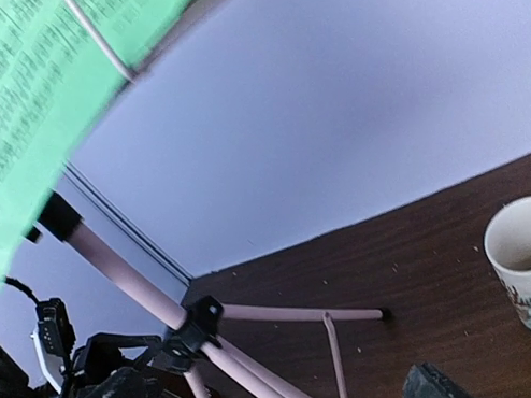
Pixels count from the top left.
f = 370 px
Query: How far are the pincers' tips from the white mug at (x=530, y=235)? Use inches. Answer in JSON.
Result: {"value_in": 13.8}
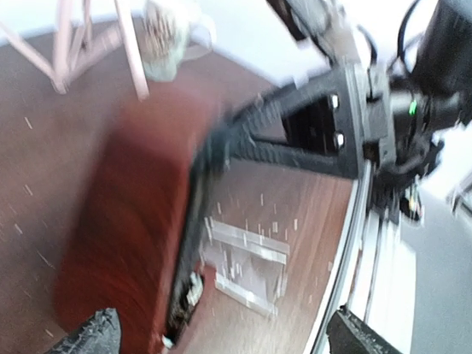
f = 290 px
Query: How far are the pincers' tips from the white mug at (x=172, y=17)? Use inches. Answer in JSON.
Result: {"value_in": 17.2}
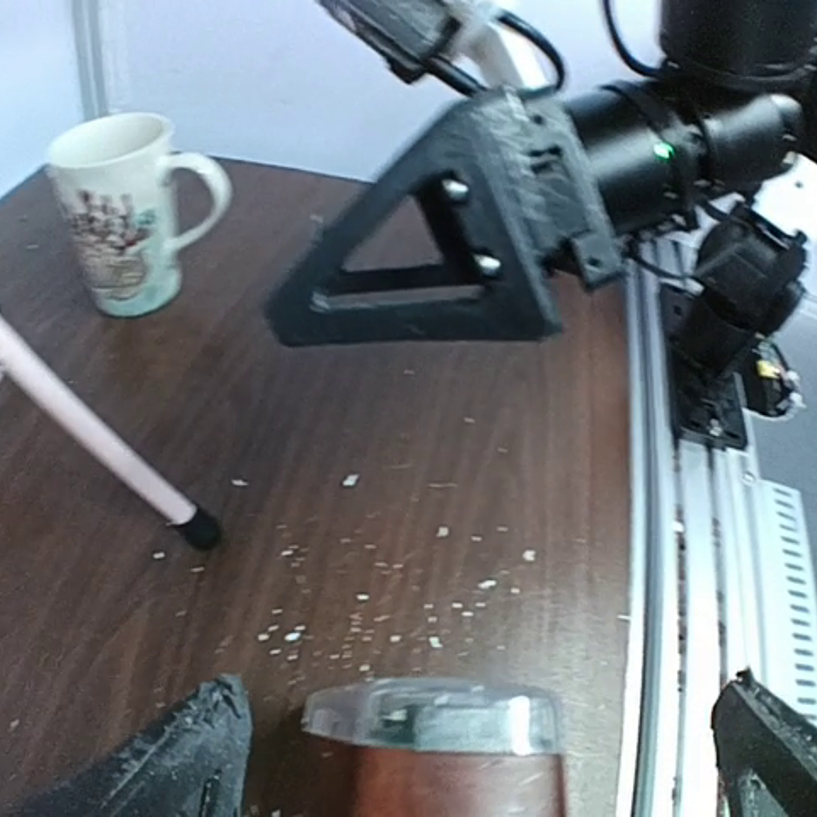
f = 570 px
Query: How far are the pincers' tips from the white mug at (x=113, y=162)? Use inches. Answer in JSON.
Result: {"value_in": 14.6}
